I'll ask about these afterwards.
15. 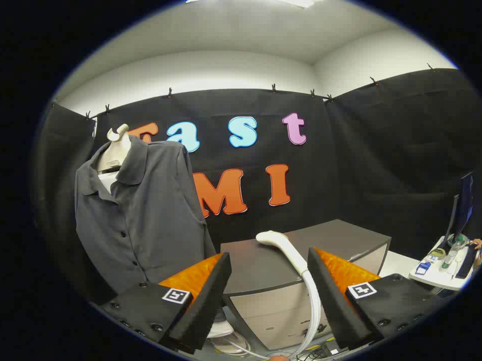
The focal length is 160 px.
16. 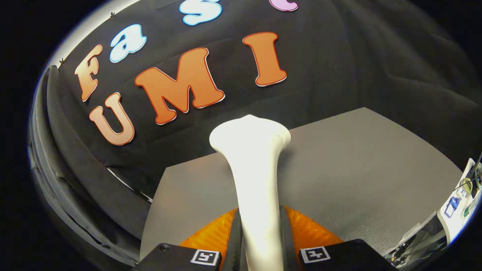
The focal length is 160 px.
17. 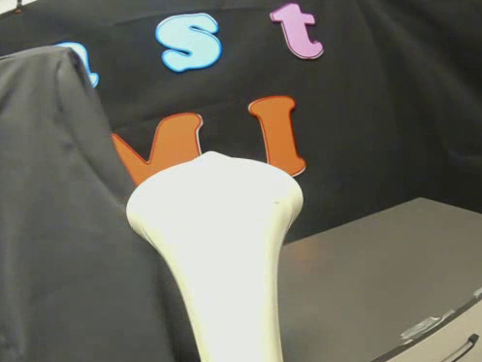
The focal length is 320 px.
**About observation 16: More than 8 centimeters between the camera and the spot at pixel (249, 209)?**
Yes

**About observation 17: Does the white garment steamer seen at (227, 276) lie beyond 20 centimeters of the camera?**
No

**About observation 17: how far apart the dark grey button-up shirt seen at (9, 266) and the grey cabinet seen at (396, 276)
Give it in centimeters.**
45.1 centimeters or so.

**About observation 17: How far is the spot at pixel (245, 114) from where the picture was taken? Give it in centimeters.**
It's roughly 113.6 centimeters from the lens.

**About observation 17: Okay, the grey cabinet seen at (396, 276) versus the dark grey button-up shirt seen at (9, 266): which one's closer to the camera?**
The dark grey button-up shirt.

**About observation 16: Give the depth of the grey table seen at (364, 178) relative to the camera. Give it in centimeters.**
14.7 centimeters or so.

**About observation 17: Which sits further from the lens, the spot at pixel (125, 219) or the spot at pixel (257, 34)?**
I'd go with the spot at pixel (257, 34).

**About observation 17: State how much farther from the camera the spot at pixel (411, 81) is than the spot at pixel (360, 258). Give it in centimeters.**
Approximately 79.1 centimeters.

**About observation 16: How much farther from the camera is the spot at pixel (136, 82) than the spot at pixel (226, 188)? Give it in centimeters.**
Estimated 42.5 centimeters.

